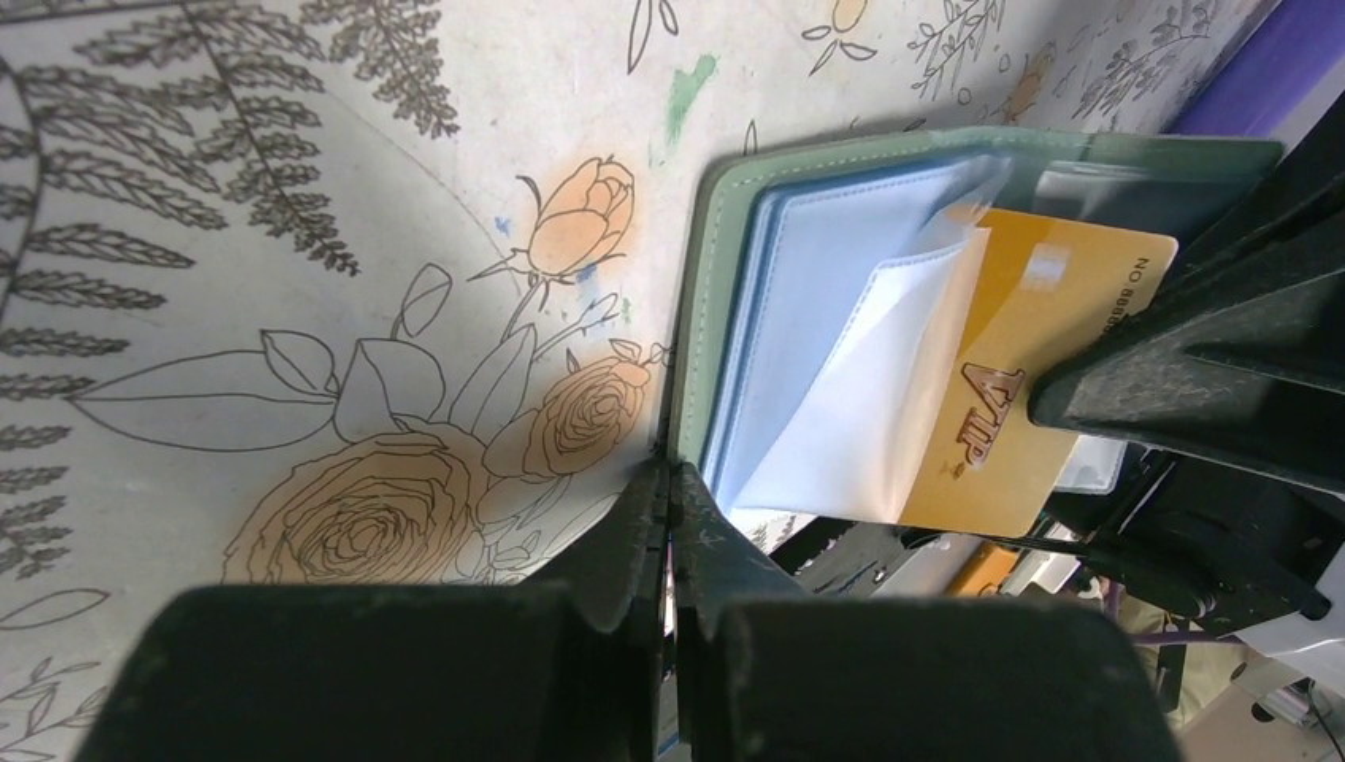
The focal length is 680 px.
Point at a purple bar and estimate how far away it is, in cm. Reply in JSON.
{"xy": [1291, 51], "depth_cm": 28.0}
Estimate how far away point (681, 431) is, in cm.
14.0
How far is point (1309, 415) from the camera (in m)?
0.158
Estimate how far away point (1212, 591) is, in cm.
32.6
